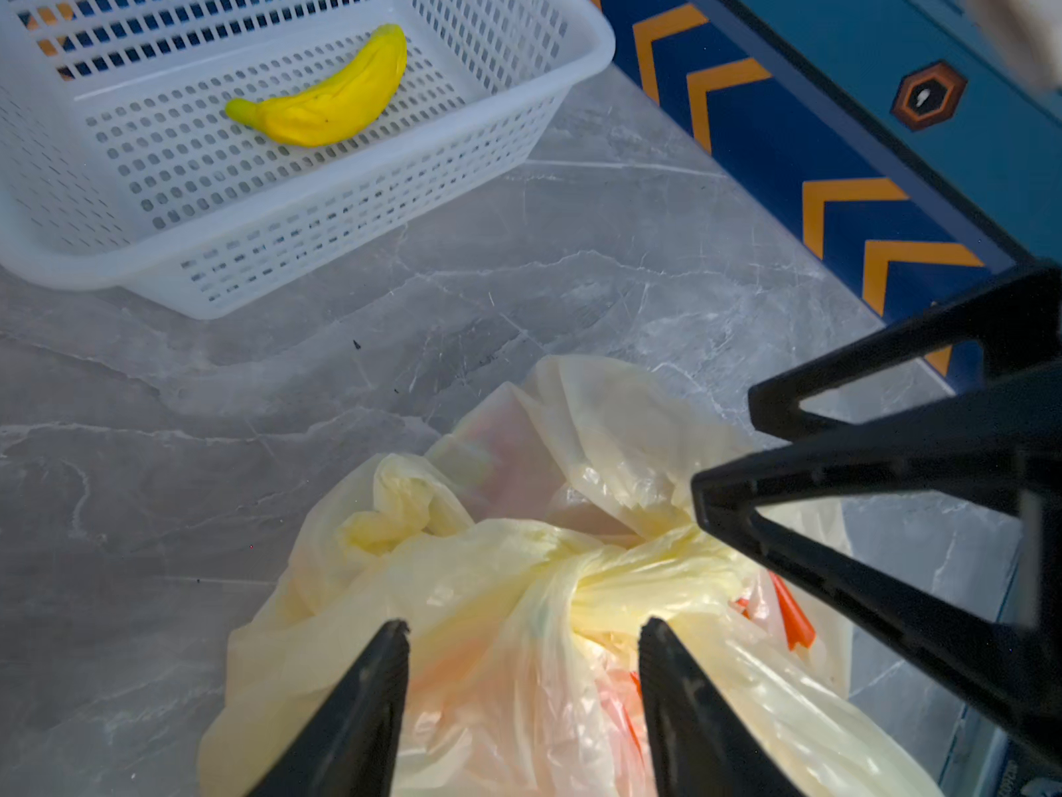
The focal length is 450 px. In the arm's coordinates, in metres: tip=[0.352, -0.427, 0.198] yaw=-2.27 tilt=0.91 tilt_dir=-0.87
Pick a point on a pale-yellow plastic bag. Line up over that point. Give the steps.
Pale-yellow plastic bag: pixel (525, 540)
Going straight down, the gripper lands at: (492, 638)
Offset right in the picture ≈ 0.010 m
Offset up in the picture ≈ 0.025 m
Picture right, in the arm's axes = (cos(yaw), sin(yaw)) = (cos(-2.27), sin(-2.27)) = (-0.644, -0.765)
Picture up, in the arm's axes = (-sin(yaw), cos(yaw)) = (0.765, -0.644)
Move = offset right × picture right + offset up × picture up = 0.010 × (-0.644, -0.765) + 0.025 × (0.765, -0.644) = (0.013, -0.024) m
New position = tip + move = (0.352, -0.427) + (0.013, -0.024) = (0.365, -0.451) m
Distance to move = √(0.013² + (-0.024)²) = 0.027 m
Lined up before the move (within 0.02 m)? 0.027 ≥ 0.02, so no
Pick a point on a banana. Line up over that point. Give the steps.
Banana: pixel (317, 117)
Going straight down, the gripper lands at: (492, 638)
Offset right in the picture ≈ -0.116 m
Offset up in the picture ≈ 0.305 m
Picture right, in the arm's axes = (cos(yaw), sin(yaw)) = (cos(-2.27), sin(-2.27)) = (-0.644, -0.765)
Picture up, in the arm's axes = (-sin(yaw), cos(yaw)) = (0.765, -0.644)
Move = offset right × picture right + offset up × picture up = -0.116 × (-0.644, -0.765) + 0.305 × (0.765, -0.644) = (0.308, -0.108) m
New position = tip + move = (0.352, -0.427) + (0.308, -0.108) = (0.660, -0.535) m
Distance to move = √(0.308² + (-0.108)²) = 0.326 m
Lined up before the move (within 0.02 m)? 0.326 ≥ 0.02, so no
